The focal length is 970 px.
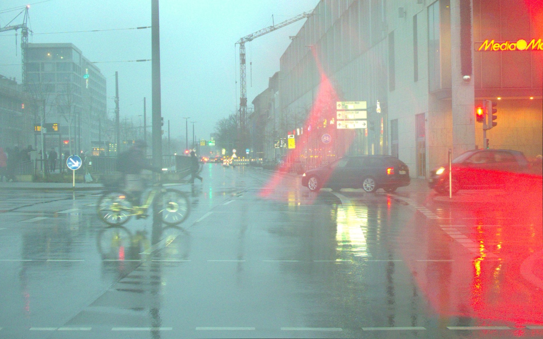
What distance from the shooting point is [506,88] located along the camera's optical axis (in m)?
48.4

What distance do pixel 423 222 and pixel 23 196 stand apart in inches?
1007

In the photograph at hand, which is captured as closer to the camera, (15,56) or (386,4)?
(15,56)

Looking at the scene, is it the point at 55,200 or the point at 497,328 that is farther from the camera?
the point at 55,200

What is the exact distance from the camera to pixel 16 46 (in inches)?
1523

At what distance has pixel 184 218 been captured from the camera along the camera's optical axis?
61.6ft

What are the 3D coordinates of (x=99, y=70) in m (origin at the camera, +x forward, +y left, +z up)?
(39.42, 6.91, 3.87)

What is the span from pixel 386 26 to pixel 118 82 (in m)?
21.6

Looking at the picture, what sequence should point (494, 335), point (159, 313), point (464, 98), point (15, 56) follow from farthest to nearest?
point (464, 98) → point (15, 56) → point (159, 313) → point (494, 335)

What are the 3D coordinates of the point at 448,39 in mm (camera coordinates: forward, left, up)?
(48242, -8919, 6244)

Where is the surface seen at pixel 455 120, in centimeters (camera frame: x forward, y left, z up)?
(5092, -974, 238)

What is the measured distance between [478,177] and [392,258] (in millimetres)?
24414

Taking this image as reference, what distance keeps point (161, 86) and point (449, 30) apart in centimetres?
1461

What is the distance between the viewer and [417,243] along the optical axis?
185 feet

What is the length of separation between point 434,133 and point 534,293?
46.2 meters

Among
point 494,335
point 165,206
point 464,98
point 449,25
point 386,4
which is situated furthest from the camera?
point 386,4

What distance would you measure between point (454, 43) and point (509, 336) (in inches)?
1633

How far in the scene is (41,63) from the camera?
4570 centimetres

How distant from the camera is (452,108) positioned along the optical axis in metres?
50.9

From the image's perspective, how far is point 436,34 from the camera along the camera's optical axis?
167 ft

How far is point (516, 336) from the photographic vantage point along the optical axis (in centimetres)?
818

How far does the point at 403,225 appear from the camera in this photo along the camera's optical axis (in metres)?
56.5

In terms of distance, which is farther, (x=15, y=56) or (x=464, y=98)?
(x=464, y=98)
